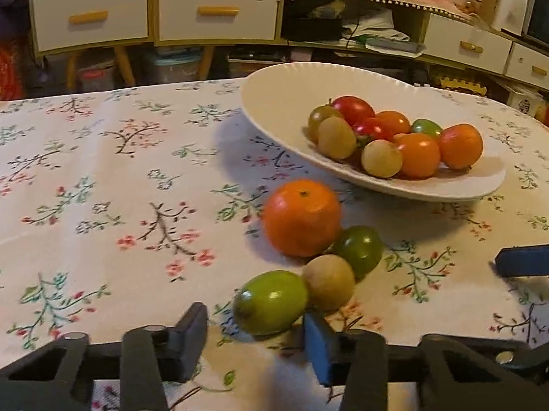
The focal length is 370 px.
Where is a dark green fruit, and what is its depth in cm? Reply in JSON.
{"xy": [360, 249], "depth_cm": 18.1}
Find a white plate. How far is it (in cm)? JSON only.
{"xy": [280, 111], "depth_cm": 27.1}
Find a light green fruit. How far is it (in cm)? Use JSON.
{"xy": [271, 309], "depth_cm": 15.2}
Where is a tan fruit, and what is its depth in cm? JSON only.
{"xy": [329, 282], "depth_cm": 16.7}
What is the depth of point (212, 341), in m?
0.160
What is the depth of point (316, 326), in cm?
12.6
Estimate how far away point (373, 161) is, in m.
0.221
